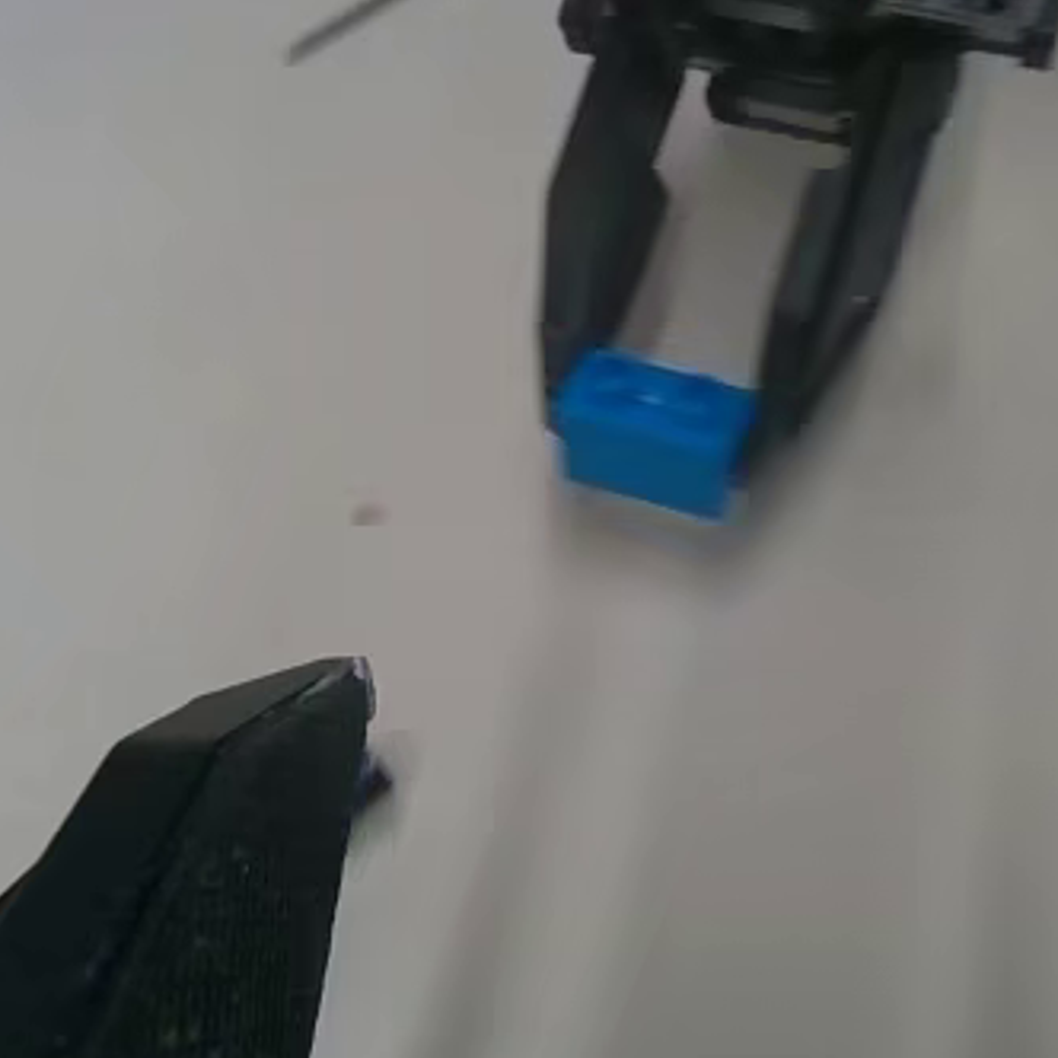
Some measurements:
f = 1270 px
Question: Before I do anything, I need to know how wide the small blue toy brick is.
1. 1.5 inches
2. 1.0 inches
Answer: 2

